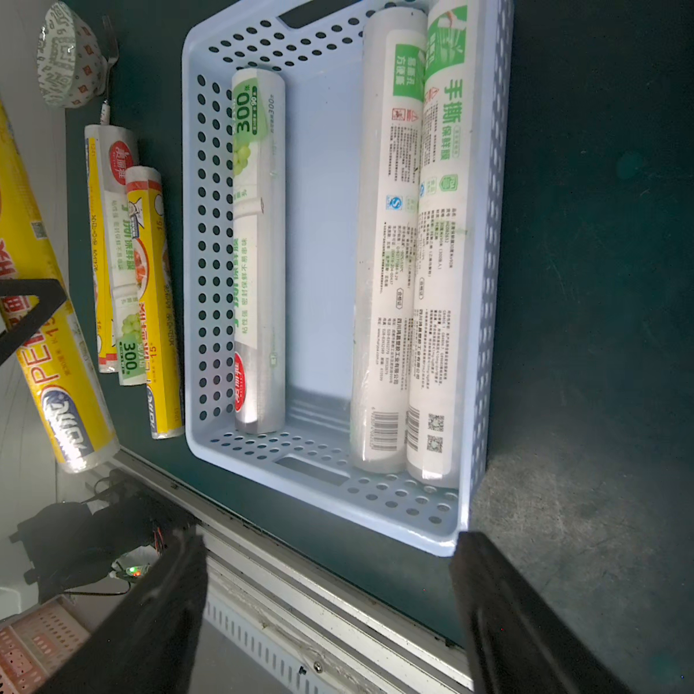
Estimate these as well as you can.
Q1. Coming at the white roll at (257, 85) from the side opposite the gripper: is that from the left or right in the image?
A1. left

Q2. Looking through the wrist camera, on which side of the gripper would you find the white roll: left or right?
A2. left

